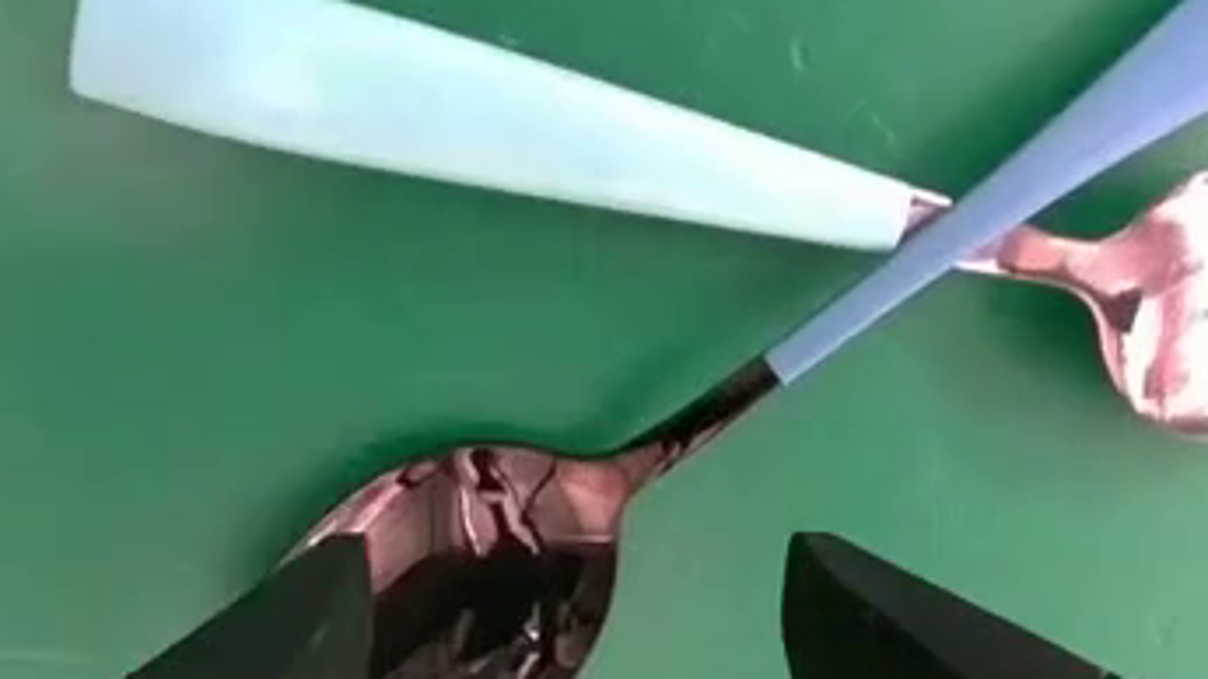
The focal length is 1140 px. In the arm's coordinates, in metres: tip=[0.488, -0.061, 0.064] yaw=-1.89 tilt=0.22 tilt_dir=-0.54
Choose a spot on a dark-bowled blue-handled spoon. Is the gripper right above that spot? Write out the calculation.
Dark-bowled blue-handled spoon: pixel (891, 302)
Spot straight below the gripper: (558, 480)
Gap right in the picture: about 0.046 m
Gap up in the picture: about 0.025 m
Picture right, in the arm's axes = (cos(yaw), sin(yaw)) = (cos(-1.89), sin(-1.89)) = (-0.314, -0.949)
Picture up, in the arm's axes = (-sin(yaw), cos(yaw)) = (0.949, -0.314)
Move = gap right * picture right + gap up * picture up = 0.046 * (-0.314, -0.949) + 0.025 * (0.949, -0.314) = (0.009, -0.052) m
Goal = tip + move = (0.488, -0.061) + (0.009, -0.052) = (0.497, -0.113) m
Distance to move = sqrt(0.009^2 + (-0.052)^2) = 0.053 m
Lined up (within 0.02 m)? 0.053 >= 0.02, so no
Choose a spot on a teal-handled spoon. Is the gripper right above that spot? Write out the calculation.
Teal-handled spoon: pixel (474, 110)
Spot straight below the gripper: (558, 480)
Gap right in the picture: about -0.012 m
Gap up in the picture: about 0.049 m
Picture right, in the arm's axes = (cos(yaw), sin(yaw)) = (cos(-1.89), sin(-1.89)) = (-0.314, -0.949)
Picture up, in the arm's axes = (-sin(yaw), cos(yaw)) = (0.949, -0.314)
Move = gap right * picture right + gap up * picture up = -0.012 * (-0.314, -0.949) + 0.049 * (0.949, -0.314) = (0.050, -0.004) m
Goal = tip + move = (0.488, -0.061) + (0.050, -0.004) = (0.538, -0.065) m
Distance to move = sqrt(0.050^2 + (-0.004)^2) = 0.050 m
Lined up (within 0.02 m)? 0.050 >= 0.02, so no
